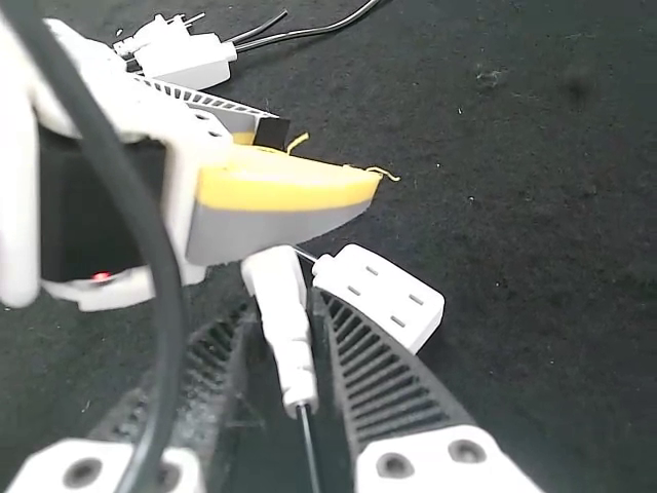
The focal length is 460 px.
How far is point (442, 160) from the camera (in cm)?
24.4
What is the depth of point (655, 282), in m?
0.195
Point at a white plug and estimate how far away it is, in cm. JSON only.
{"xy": [278, 282], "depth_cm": 12.0}
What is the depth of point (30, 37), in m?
0.060
